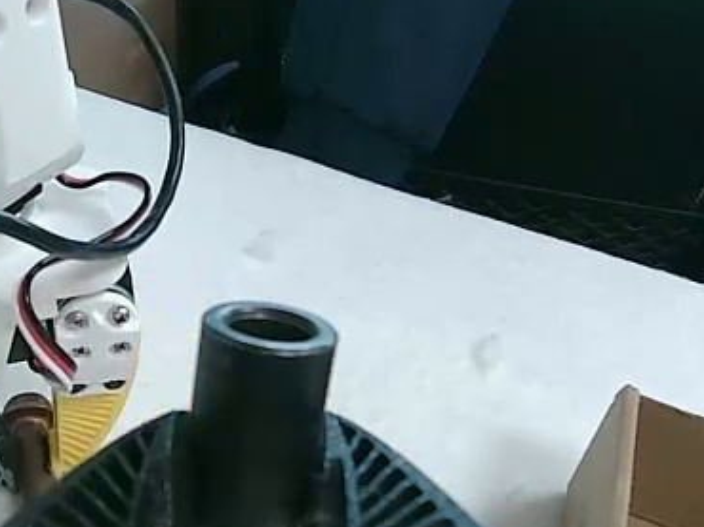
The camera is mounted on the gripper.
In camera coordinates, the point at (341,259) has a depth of 16.2 in.
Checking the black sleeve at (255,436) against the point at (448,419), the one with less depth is the black sleeve at (255,436).
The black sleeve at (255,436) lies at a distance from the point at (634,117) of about 20.9 in.
